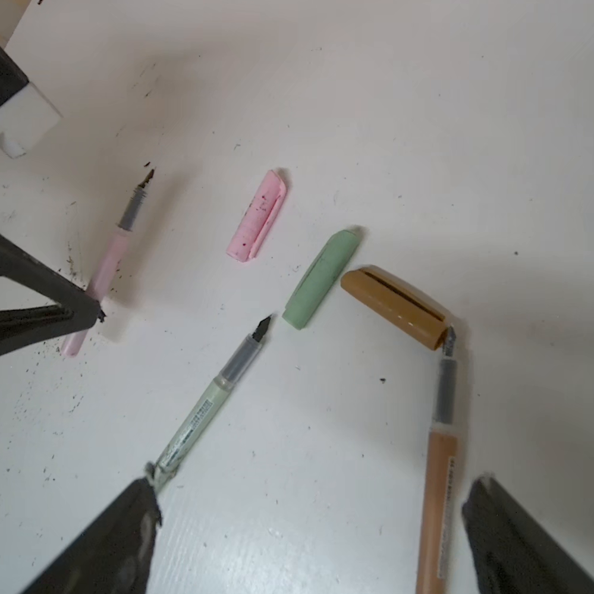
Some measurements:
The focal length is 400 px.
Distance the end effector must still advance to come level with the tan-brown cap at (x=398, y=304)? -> The approach-axis offset between the TCP and the tan-brown cap at (x=398, y=304) is 10.7 cm.
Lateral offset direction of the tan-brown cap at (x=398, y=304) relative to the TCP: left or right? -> To line up with the tan-brown cap at (x=398, y=304), the gripper must shift right.
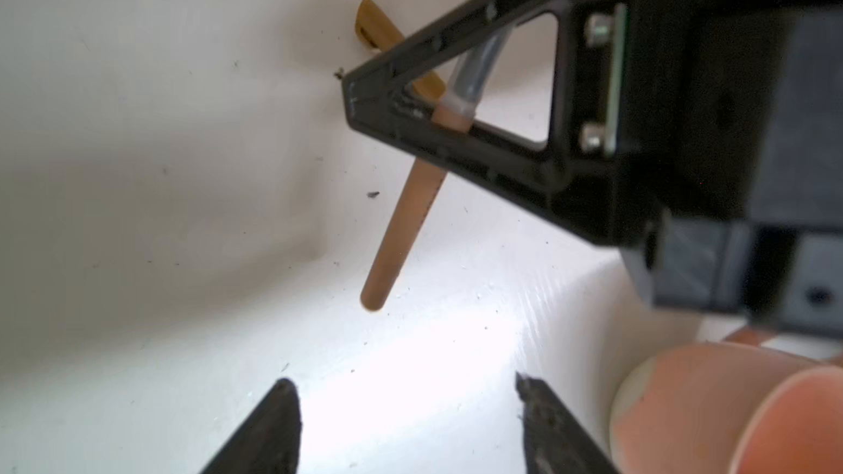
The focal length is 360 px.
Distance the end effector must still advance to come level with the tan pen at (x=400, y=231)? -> The approach-axis offset between the TCP and the tan pen at (x=400, y=231) is 4.4 cm.
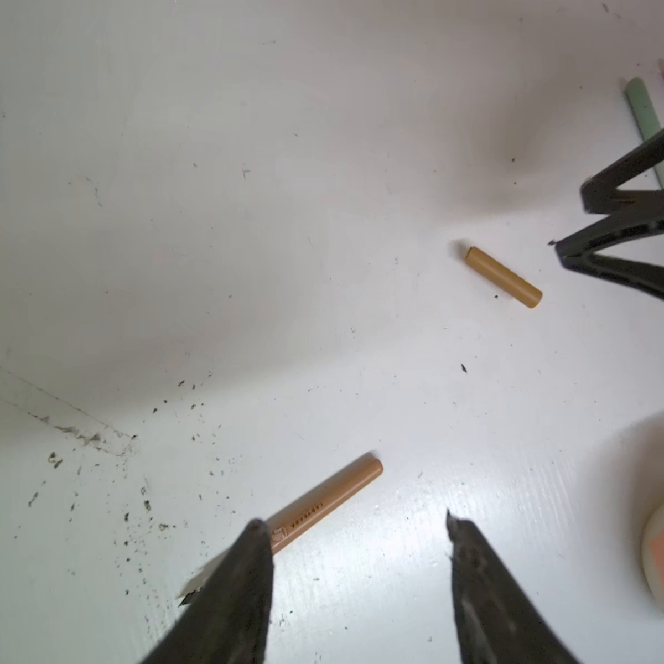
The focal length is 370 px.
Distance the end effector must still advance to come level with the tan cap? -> The approach-axis offset between the TCP and the tan cap is 18.4 cm.
